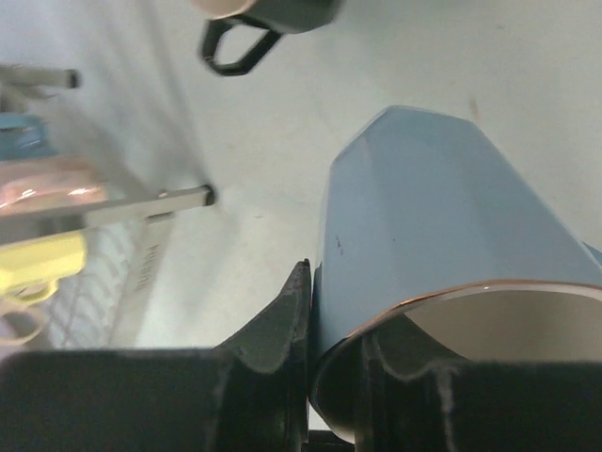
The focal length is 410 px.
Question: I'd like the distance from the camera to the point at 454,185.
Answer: It's roughly 97 mm from the lens.

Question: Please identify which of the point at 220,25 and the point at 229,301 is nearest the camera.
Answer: Looks like the point at 220,25.

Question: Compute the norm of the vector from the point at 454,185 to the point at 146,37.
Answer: They're about 461 mm apart.

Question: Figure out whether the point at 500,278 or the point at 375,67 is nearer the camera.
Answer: Should be the point at 500,278.

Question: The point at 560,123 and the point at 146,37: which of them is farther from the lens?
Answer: The point at 146,37, I'd say.

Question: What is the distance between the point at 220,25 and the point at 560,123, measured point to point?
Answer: About 239 mm, straight-line.

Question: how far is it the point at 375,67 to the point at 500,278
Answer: About 285 mm apart.

